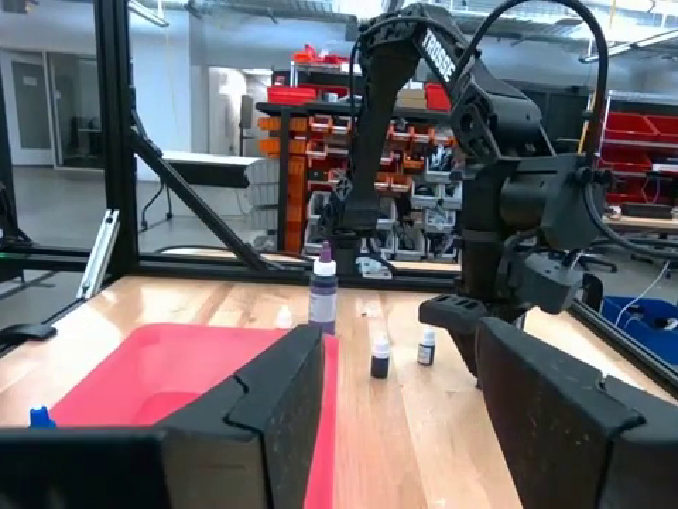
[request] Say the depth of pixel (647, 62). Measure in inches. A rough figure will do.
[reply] Pixel (647, 62) sits about 164 in away.
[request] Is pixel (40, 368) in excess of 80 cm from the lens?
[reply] no
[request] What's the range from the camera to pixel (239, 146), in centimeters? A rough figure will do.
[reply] Pixel (239, 146) sits about 462 cm away.
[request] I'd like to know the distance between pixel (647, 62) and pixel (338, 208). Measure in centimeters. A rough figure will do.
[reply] My estimate is 483 cm.
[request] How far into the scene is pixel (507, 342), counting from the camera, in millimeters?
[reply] Pixel (507, 342) sits about 88 mm away.
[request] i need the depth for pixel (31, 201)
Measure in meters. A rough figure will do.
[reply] It's roughly 3.69 m from the lens.
